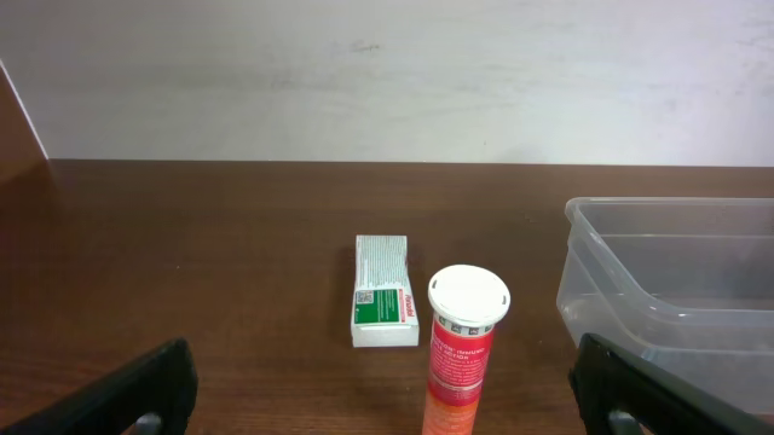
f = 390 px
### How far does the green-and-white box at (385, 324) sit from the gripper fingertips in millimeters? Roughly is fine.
204

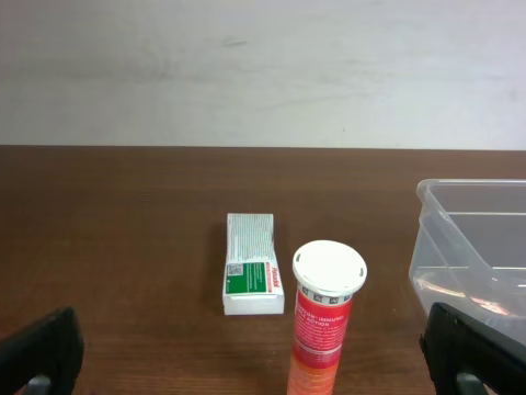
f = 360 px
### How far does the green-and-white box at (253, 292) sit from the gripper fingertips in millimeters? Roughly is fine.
205

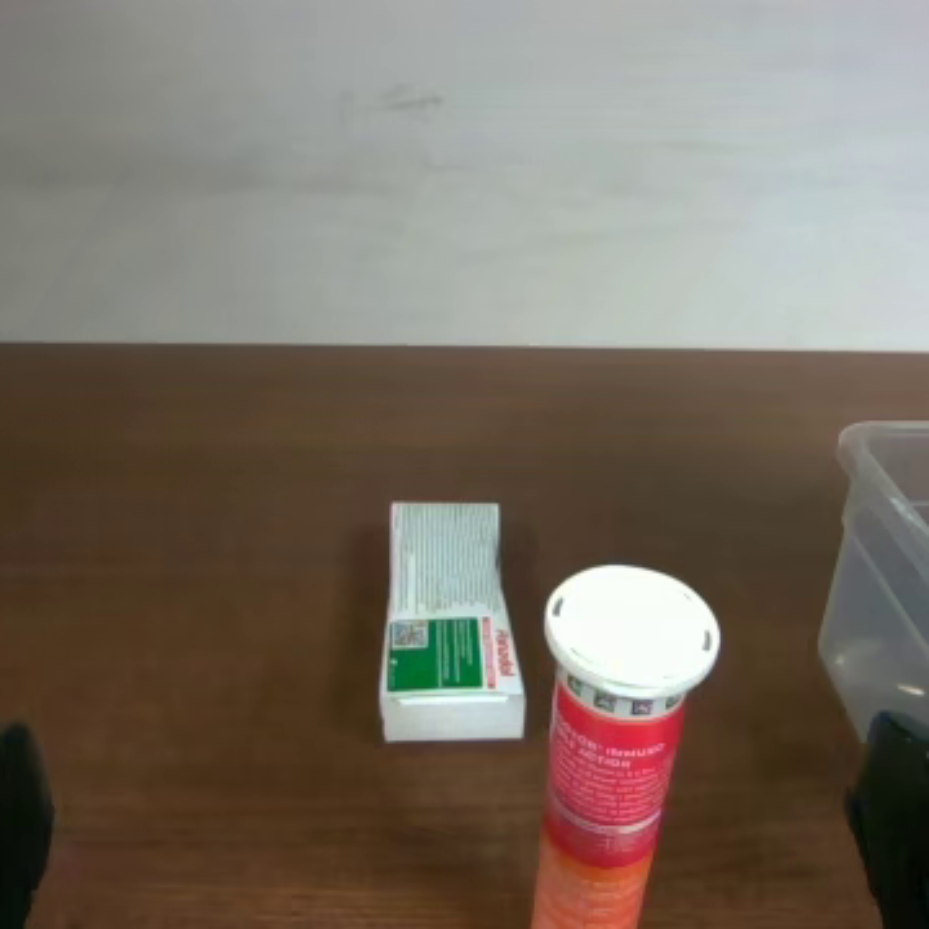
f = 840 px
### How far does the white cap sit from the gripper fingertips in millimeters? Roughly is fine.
75

